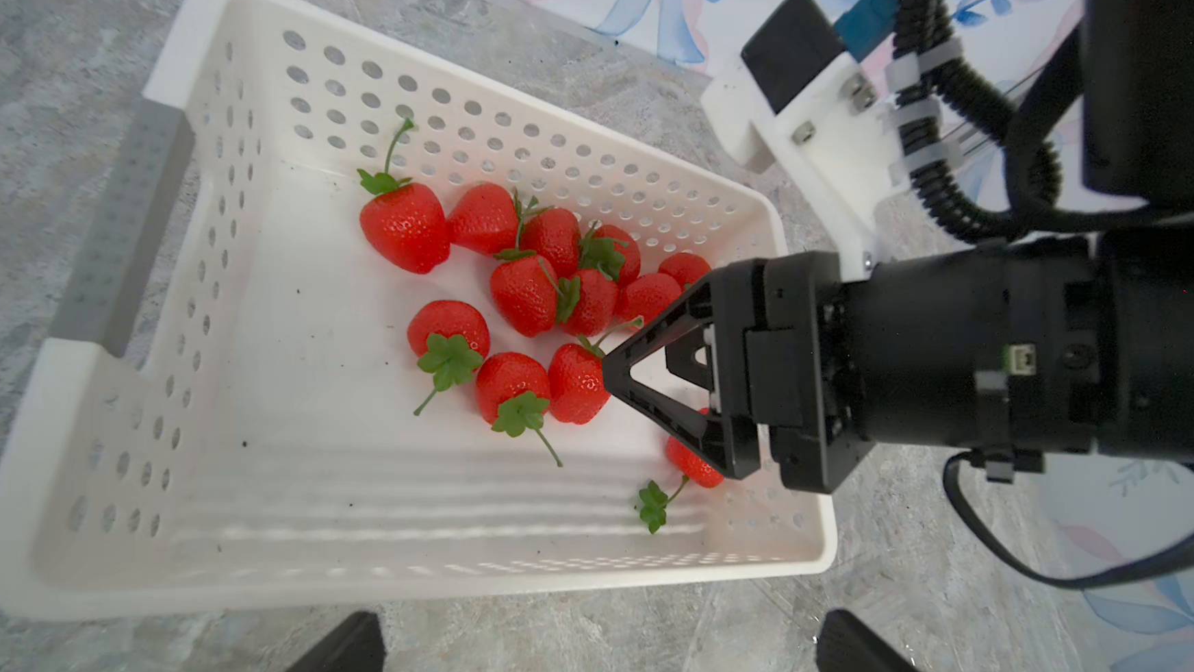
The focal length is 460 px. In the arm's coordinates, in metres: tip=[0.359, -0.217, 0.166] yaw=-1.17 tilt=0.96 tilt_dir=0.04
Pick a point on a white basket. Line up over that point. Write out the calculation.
White basket: at (141, 515)
Spot straight below the gripper: (459, 600)
Offset right in the picture: about -0.115 m
Offset up in the picture: about 0.027 m
Picture right, in the arm's axes = (cos(yaw), sin(yaw)) = (cos(-1.17), sin(-1.17)) = (0.390, -0.921)
Picture up, in the arm's axes = (-sin(yaw), cos(yaw)) = (0.921, 0.390)
Move = offset right * picture right + offset up * picture up = -0.115 * (0.390, -0.921) + 0.027 * (0.921, 0.390) = (-0.020, 0.116) m
Goal = tip + move = (0.359, -0.217) + (-0.020, 0.116) = (0.339, -0.101) m
Length of the move = sqrt((-0.020)^2 + 0.116^2) = 0.118 m
Lined up already (within 0.02 m)? 0.118 >= 0.02, so no
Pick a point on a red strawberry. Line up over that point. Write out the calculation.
Red strawberry: at (552, 235)
Spot straight below the gripper: (459, 600)
Offset right in the picture: about 0.024 m
Offset up in the picture: about 0.182 m
Picture right, in the arm's axes = (cos(yaw), sin(yaw)) = (cos(-1.17), sin(-1.17)) = (0.390, -0.921)
Picture up, in the arm's axes = (-sin(yaw), cos(yaw)) = (0.921, 0.390)
Move = offset right * picture right + offset up * picture up = 0.024 * (0.390, -0.921) + 0.182 * (0.921, 0.390) = (0.177, 0.049) m
Goal = tip + move = (0.359, -0.217) + (0.177, 0.049) = (0.536, -0.168) m
Length of the move = sqrt(0.177^2 + 0.049^2) = 0.184 m
Lined up already (within 0.02 m)? 0.184 >= 0.02, so no
